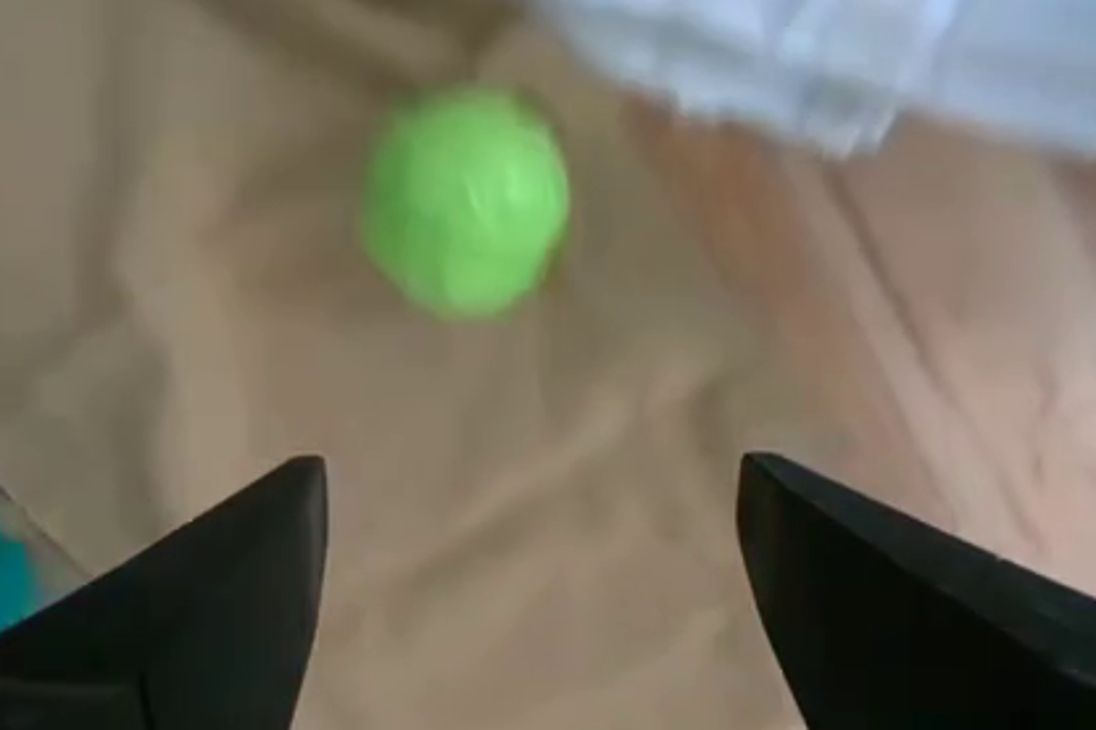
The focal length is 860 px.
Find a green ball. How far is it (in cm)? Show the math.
Position in the image: (465, 196)
Edge pixels: (466, 88), (466, 314)
Size in the image = 314 - 88 = 226 px
Real size ~ 5.3 cm
Distance = focal length * real size / size in the image = 860 * 5.3 / 226 = 20.2 cm
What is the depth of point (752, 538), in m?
0.10
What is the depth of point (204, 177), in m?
0.23
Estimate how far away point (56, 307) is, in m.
0.25
